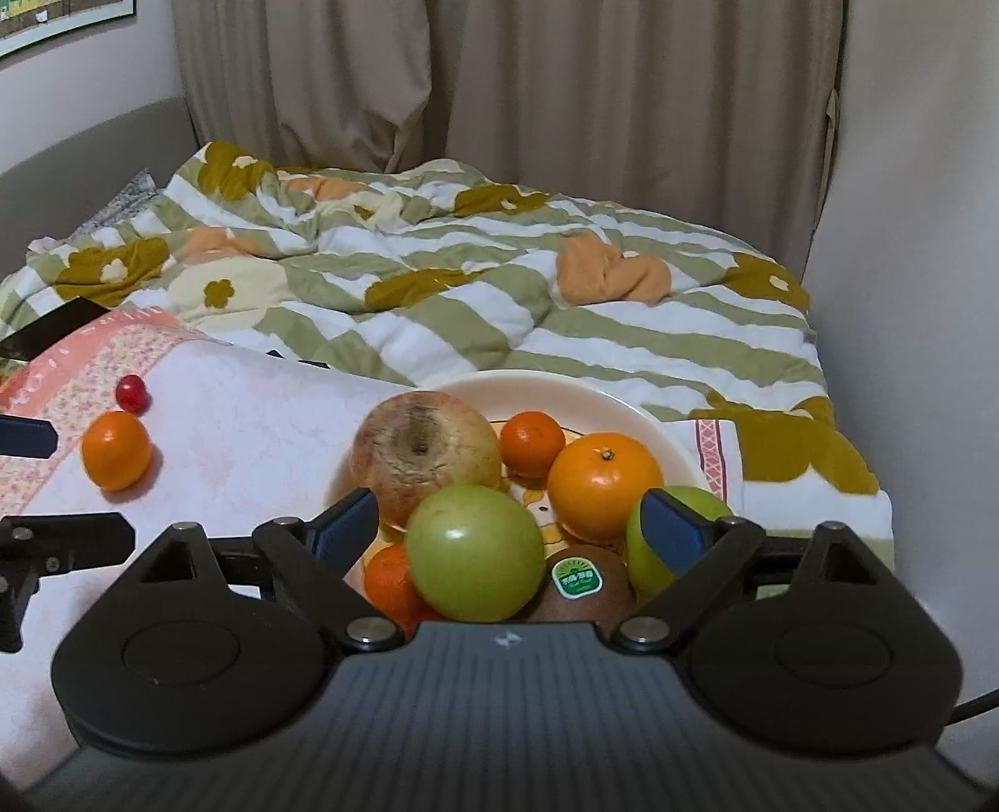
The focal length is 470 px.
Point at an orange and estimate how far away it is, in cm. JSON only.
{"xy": [605, 472], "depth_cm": 21.2}
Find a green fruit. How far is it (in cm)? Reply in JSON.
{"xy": [473, 542], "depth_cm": 16.0}
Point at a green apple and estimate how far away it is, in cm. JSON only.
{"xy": [650, 576], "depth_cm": 16.6}
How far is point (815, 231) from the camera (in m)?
0.980
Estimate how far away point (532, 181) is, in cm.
131.8
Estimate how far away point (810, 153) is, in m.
0.892
